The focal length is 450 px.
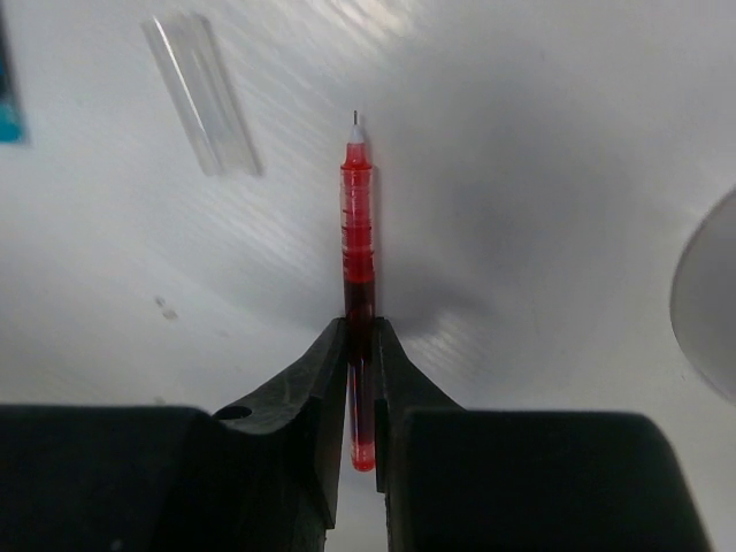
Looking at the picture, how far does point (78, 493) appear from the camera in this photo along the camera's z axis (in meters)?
0.031

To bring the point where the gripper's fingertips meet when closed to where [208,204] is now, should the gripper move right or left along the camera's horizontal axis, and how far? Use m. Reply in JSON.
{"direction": "left", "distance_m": 0.045}

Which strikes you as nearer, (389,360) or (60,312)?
(389,360)

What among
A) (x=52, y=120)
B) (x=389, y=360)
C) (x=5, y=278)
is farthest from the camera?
(x=5, y=278)

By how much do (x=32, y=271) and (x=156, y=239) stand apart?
0.047m

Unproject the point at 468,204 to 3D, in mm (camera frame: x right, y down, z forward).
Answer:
(27, -20, 132)

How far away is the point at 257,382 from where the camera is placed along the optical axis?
0.530 ft

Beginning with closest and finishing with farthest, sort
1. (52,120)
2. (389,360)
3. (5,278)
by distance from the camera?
1. (389,360)
2. (52,120)
3. (5,278)

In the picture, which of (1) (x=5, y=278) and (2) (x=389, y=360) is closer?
(2) (x=389, y=360)

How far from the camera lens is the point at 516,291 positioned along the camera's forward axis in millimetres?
142

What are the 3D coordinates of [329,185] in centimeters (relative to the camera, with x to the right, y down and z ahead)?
(-1.4, -2.5, 13.2)

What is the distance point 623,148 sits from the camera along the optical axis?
0.124 meters

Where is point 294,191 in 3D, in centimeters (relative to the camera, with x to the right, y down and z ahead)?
(-2.5, -2.4, 13.4)

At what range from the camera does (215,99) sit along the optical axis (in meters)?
0.125

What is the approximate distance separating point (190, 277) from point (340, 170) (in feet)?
0.201

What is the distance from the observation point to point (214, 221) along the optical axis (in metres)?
0.139

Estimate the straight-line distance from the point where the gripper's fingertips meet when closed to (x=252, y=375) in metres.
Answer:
0.044

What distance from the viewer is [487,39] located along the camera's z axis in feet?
0.379

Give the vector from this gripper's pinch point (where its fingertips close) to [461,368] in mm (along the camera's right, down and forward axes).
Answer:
(35, 14, 6)

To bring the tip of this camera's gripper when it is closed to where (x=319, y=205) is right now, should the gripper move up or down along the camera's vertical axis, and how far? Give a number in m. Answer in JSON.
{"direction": "up", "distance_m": 0.039}

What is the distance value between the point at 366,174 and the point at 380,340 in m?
0.046

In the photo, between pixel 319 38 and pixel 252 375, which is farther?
pixel 252 375

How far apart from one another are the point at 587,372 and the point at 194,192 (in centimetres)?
14.0

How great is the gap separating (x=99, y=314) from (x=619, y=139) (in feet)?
0.567

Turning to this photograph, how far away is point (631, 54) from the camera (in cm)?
11.5

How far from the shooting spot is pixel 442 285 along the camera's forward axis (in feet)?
0.469

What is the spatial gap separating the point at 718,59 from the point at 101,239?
183 millimetres
